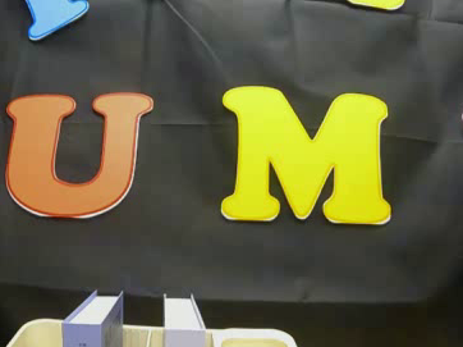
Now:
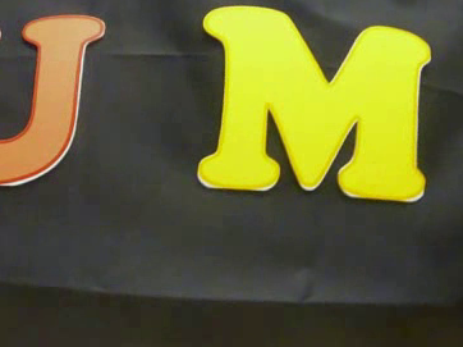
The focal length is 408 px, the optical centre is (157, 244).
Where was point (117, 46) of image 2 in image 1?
[161, 117]
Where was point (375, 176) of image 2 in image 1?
[350, 206]
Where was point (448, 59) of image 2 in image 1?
[403, 113]
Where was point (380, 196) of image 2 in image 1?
[356, 221]
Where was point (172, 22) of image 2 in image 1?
[199, 98]
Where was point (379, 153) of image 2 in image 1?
[352, 190]
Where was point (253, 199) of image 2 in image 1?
[262, 226]
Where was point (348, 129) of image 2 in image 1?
[327, 174]
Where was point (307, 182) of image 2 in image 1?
[300, 213]
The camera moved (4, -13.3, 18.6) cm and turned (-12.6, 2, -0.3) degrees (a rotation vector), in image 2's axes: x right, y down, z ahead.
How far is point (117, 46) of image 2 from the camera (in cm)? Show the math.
Same point in image 1: (161, 117)
Lens distortion: too large to triangulate
Estimated depth ≈ 50.1 cm
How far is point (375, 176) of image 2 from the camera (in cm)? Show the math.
Same point in image 1: (350, 206)
Lens distortion: too large to triangulate
Estimated depth ≈ 53.2 cm
